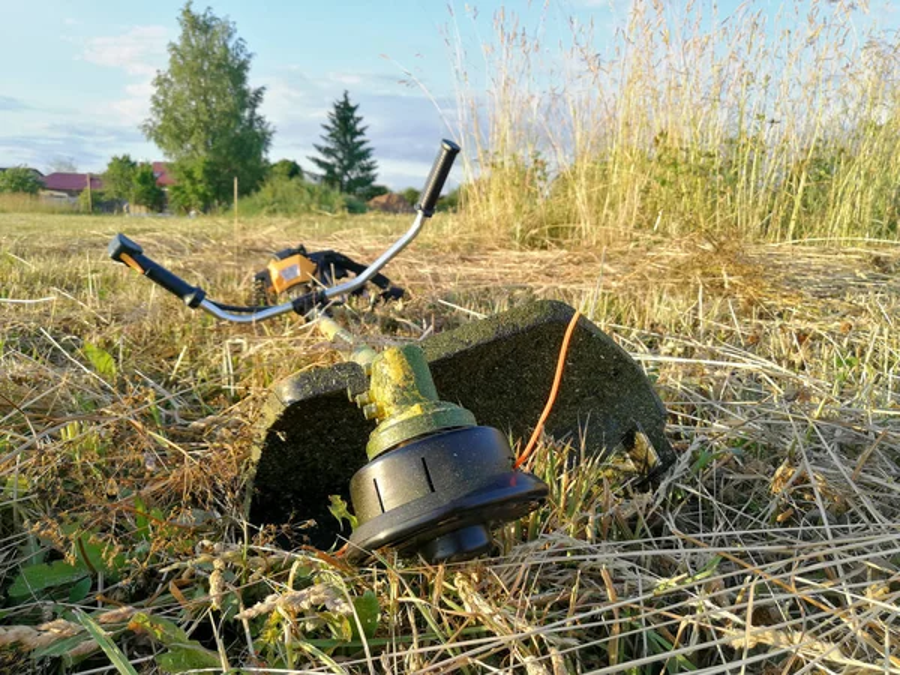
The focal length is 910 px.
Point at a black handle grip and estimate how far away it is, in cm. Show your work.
Location: (153, 270)
Endpoints: (110, 242), (200, 302)
Size in pixels = √((200 − 110)² + (302 − 242)²) = 108 px
Physical size ≈ 13.0 cm
Distance = focal length × physical size ÷ size in pixels = 910 × 13.0 ÷ 108 = 109.5 cm
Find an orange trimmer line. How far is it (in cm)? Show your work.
Location: (552, 392)
Endpoints: (515, 468), (579, 311)
Size in pixels = √((579 − 515)² + (468 − 311)²) = 170 px
Physical size ≈ 12.6 cm
Distance = focal length × physical size ÷ size in pixels = 910 × 12.6 ÷ 170 = 67.4 cm
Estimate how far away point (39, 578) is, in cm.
70.2
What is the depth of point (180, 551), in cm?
72.3
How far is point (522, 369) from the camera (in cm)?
78.0
